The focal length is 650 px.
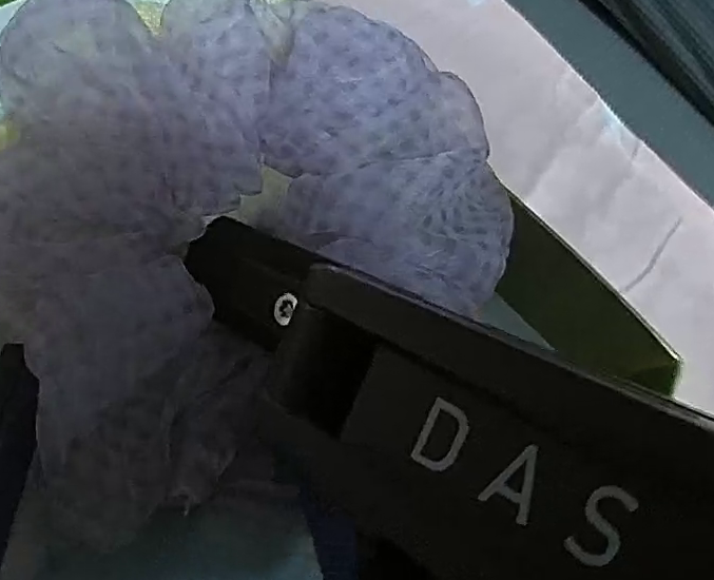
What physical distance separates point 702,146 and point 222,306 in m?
0.502

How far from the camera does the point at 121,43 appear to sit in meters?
0.107

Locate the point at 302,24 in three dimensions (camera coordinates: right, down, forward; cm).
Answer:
(-0.9, -5.2, 12.2)

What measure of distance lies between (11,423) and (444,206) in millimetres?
85

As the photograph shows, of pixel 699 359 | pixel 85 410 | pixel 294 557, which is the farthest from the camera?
pixel 699 359

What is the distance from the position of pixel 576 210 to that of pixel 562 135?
0.195ft

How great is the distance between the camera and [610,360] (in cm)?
20.2

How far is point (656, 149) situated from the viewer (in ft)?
1.439

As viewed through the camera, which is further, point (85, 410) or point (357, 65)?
point (357, 65)

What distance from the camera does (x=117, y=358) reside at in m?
0.100

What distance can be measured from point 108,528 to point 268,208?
0.065 meters

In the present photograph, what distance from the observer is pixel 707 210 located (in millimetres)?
402

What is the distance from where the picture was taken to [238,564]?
0.113 m

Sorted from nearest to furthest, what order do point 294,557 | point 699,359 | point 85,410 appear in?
1. point 85,410
2. point 294,557
3. point 699,359

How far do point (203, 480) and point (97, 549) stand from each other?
0.023m

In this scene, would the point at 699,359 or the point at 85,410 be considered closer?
the point at 85,410

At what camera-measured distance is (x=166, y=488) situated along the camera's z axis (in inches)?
4.14

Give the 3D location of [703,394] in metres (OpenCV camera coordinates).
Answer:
(0.187, 0.060, 0.308)

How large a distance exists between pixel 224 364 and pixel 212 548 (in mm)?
35

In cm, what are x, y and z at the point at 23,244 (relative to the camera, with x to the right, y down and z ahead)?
(-5.6, -0.7, 10.0)

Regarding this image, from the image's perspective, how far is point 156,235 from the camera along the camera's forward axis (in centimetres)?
10.8

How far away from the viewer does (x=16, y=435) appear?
8.7 cm

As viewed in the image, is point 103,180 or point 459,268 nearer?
point 103,180
